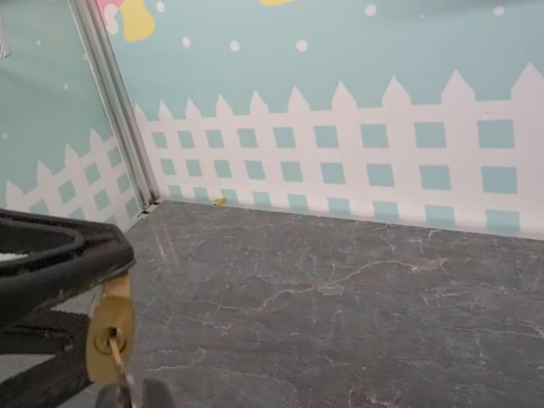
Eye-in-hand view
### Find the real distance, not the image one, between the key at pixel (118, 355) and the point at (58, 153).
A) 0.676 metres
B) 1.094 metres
A)

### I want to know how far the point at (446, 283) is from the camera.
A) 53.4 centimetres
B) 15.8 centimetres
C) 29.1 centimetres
A)

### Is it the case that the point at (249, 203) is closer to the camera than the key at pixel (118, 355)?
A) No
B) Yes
A)

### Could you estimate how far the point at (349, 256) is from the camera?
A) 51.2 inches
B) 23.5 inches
B)

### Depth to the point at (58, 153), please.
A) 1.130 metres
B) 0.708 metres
B)

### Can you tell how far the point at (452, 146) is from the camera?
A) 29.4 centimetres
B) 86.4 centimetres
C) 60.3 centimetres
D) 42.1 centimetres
C)

